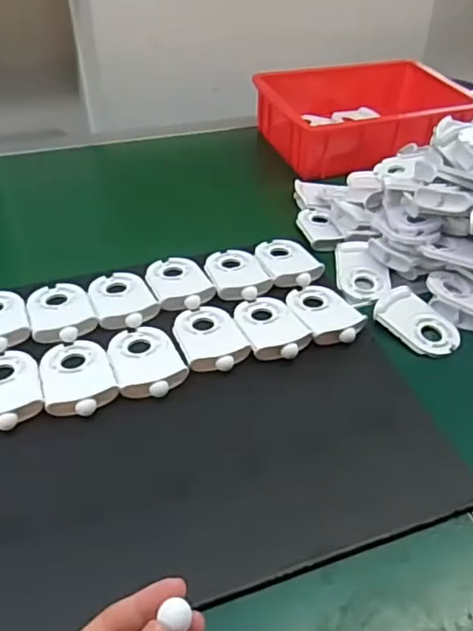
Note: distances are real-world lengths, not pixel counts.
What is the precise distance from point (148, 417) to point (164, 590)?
0.205 meters

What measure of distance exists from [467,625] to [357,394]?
0.633 ft

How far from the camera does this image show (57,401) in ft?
1.612

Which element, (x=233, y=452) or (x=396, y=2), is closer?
(x=233, y=452)

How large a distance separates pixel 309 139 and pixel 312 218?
122 mm

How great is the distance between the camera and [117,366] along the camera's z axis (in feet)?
1.718

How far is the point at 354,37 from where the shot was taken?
4.102ft

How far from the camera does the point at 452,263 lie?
590mm

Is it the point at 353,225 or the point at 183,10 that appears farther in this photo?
the point at 183,10

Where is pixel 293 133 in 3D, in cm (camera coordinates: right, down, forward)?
(7.8, -24.7, 79.2)

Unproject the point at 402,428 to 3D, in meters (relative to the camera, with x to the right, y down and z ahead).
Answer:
(0.140, 0.095, 0.497)

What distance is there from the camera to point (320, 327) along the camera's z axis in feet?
1.813

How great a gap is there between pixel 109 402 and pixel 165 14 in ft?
3.028

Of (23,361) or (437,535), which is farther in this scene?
(23,361)

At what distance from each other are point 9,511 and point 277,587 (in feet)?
0.637

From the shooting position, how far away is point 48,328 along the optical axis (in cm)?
55.2

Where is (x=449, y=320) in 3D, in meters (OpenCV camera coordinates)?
(0.217, 0.005, 0.593)

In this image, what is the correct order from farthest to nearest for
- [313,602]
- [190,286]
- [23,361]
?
[190,286] → [23,361] → [313,602]

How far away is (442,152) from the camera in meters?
0.693

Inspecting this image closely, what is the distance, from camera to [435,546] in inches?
16.56

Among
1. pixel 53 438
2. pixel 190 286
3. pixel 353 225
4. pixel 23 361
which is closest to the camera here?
pixel 53 438

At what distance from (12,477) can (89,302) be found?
7.65 inches

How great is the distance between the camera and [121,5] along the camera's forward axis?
3.568 ft
